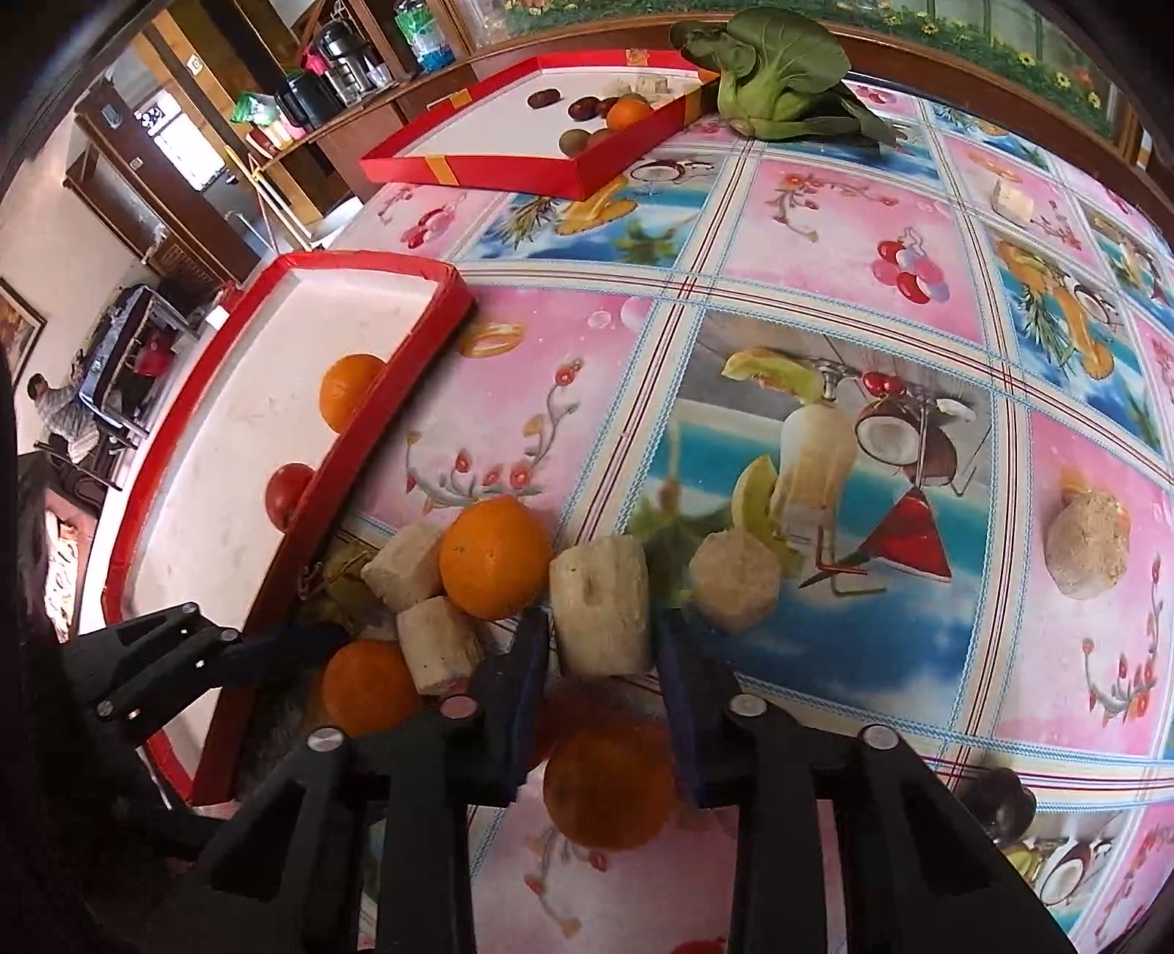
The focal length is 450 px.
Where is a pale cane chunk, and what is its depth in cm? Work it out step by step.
Pixel: (600, 613)
Edges: (596, 538), (603, 677)
Size in pixels = √((603 − 596)² + (677 − 538)²) = 139 px
Real size ≈ 3.6 cm
Distance = focal length × real size ÷ size in pixels = 450 × 3.6 ÷ 139 = 11.7 cm
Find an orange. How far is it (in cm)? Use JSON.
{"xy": [611, 786], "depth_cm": 9.2}
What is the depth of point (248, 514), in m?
0.187
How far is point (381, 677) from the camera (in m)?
0.119
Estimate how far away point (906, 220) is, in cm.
16.5
